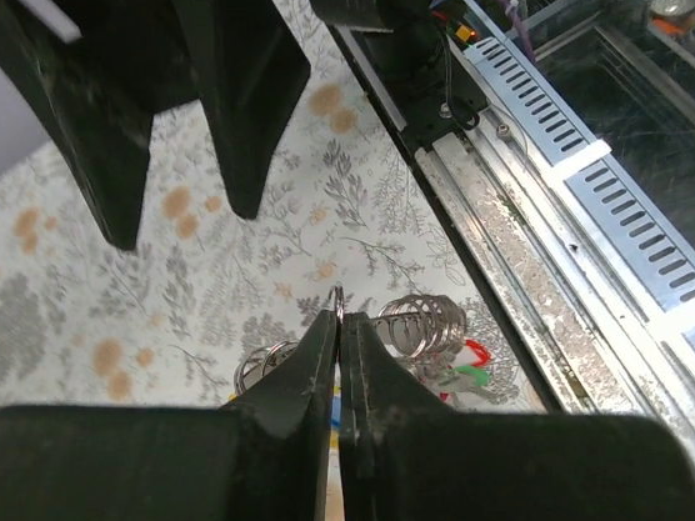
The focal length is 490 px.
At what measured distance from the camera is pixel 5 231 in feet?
2.188

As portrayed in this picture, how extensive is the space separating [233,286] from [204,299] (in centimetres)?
3.5

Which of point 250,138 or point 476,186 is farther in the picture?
point 476,186

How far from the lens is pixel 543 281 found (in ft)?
1.184

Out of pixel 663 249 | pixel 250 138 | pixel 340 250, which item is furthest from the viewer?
pixel 340 250

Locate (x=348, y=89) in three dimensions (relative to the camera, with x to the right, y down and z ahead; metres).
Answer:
(0.001, -0.178, 0.507)

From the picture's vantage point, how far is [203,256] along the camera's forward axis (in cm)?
50.4

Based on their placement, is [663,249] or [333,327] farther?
[663,249]

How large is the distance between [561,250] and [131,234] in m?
0.297

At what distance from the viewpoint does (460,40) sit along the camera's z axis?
47.5cm

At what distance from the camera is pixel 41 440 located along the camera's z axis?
0.105 feet

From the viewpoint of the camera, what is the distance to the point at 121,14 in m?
0.193

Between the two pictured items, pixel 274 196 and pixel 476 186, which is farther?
pixel 274 196

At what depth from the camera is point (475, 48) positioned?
46.2cm

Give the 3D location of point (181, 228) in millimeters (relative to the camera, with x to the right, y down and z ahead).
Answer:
(-181, -35, 531)

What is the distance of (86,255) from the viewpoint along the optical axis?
0.579m

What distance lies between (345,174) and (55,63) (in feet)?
0.993

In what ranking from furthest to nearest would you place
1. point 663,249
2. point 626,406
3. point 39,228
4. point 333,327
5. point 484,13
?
point 39,228 → point 484,13 → point 663,249 → point 626,406 → point 333,327

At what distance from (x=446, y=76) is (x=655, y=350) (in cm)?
28.7

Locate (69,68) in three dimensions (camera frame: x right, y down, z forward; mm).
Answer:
(-112, -77, 194)

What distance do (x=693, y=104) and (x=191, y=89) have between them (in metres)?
0.362

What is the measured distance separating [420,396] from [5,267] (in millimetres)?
723

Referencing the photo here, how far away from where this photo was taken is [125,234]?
0.684 feet
